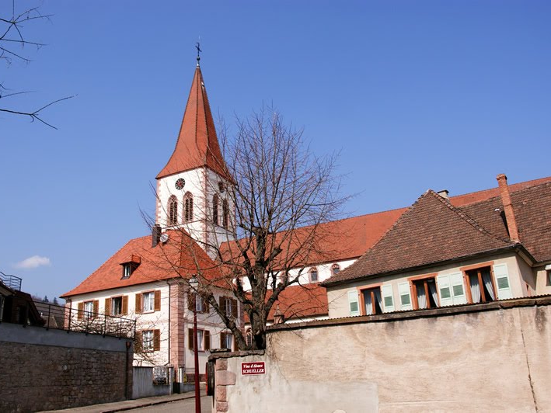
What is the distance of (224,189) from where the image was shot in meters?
17.9

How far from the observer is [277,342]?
11862 mm

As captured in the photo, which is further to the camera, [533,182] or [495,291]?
[533,182]

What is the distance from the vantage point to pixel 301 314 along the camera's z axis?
3963 cm

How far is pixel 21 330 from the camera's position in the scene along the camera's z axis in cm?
2150

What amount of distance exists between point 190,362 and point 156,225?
61.3 feet

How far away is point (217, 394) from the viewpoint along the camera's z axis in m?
12.2

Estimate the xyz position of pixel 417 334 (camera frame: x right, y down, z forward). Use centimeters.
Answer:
(271, 244, 1031)

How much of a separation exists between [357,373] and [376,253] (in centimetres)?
1212

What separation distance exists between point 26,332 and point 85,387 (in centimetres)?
423

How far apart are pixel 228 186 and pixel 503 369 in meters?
10.4

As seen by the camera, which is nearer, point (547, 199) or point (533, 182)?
point (547, 199)

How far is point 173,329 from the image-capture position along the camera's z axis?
116 ft

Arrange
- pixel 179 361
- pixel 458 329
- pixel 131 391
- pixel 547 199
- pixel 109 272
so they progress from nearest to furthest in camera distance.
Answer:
1. pixel 458 329
2. pixel 547 199
3. pixel 131 391
4. pixel 179 361
5. pixel 109 272

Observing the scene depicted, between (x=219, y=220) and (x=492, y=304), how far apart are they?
1258 centimetres

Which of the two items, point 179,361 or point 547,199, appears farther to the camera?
point 179,361

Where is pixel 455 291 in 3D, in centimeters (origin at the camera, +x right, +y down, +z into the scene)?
(647, 306, 1945)

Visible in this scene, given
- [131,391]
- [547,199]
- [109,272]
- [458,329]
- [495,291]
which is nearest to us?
[458,329]

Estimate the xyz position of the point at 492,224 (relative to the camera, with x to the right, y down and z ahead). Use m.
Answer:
(8.92, 0.75, 22.32)

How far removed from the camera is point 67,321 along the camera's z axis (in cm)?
3813

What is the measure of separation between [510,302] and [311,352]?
162 inches

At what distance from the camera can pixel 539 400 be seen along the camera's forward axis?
9.08m

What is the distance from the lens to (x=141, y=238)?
45036 millimetres
